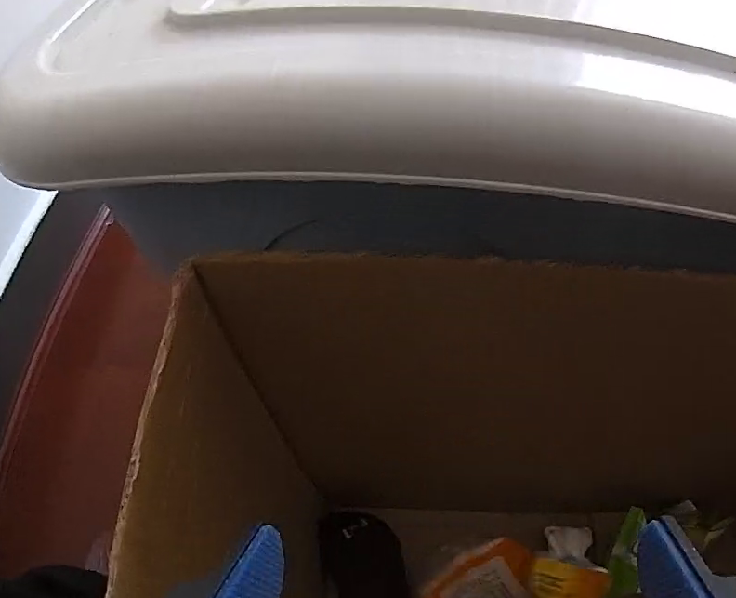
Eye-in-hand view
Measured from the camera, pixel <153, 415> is 6.2 inches away.
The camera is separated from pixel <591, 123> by 5.4 inches.
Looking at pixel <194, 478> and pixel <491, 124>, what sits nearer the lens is pixel <491, 124>.
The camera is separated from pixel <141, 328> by 22.0 inches.
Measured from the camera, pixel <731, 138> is 5.2 inches away.
